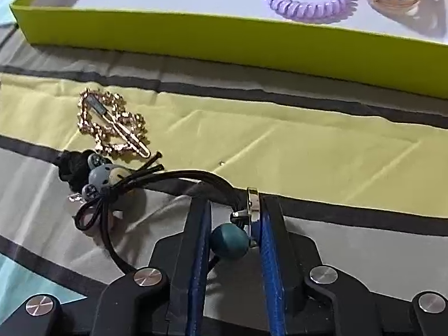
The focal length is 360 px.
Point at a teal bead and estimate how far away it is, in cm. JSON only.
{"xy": [228, 241], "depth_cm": 11.6}
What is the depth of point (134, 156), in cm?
15.6
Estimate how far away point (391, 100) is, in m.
0.156
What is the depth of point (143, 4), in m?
0.224
